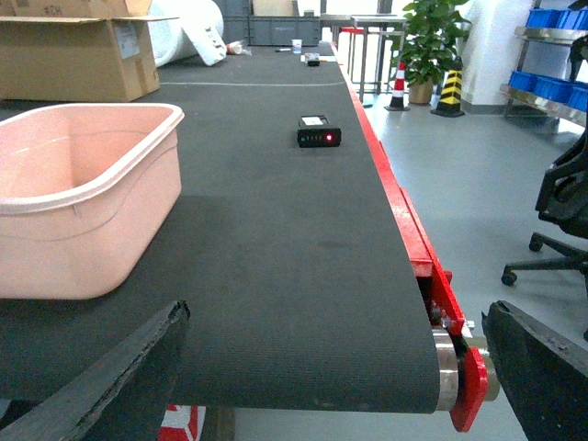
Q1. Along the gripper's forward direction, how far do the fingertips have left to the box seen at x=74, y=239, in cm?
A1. 21.2 cm along the approach axis.

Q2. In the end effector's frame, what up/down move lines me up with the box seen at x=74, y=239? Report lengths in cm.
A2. The gripper's vertical error to the box seen at x=74, y=239, expressed in its own frame, is 10.9 cm down.

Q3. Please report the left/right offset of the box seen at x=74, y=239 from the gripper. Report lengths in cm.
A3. Roughly 22.2 cm left for the box seen at x=74, y=239.

